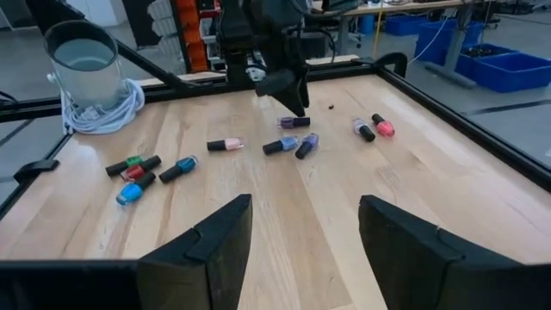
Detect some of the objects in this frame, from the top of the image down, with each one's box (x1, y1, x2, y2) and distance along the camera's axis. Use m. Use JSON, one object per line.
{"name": "blue plastic bin", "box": [359, 15, 375, 34], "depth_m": 3.590}
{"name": "blue plastic bin", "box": [385, 16, 428, 36], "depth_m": 3.611}
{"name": "blue plastic bin", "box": [418, 20, 484, 50], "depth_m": 2.986}
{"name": "metal bucket", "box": [45, 21, 128, 109], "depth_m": 0.522}
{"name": "blue plastic bin", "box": [455, 43, 517, 80], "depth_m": 2.716}
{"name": "blue plastic bin", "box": [474, 53, 551, 93], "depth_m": 2.385}
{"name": "white cable", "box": [47, 74, 145, 134], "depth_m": 0.549}
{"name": "red nail polish bottle", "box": [372, 114, 395, 137], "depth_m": 0.484}
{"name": "red nail polish bottle", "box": [121, 156, 161, 182], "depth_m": 0.422}

